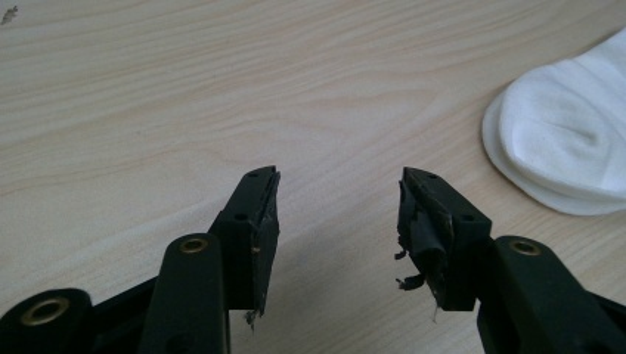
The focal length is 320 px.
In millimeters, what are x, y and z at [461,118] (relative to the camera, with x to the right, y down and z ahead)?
(76, -30, 164)

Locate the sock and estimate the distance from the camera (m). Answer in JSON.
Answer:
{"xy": [567, 139], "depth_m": 0.149}

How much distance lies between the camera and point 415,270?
12.5 centimetres

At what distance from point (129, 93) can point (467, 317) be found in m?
0.18

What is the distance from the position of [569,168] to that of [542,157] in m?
0.01

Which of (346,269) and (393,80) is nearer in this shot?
(346,269)

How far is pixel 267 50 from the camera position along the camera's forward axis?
17.7cm

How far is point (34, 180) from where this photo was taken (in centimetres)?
13.0

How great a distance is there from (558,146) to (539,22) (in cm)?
11.4

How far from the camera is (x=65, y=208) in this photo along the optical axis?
0.412 ft

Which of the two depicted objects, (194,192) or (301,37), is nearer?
(194,192)

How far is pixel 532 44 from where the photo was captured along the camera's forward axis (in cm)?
19.8

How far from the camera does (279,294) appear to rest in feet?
0.38

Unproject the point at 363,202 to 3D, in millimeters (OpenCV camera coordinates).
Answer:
(22, 11, 137)

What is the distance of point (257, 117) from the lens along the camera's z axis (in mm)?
155

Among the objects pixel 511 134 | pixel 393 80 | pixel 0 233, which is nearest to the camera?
pixel 0 233

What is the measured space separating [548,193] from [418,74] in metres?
0.09

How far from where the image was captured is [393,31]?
19.3cm
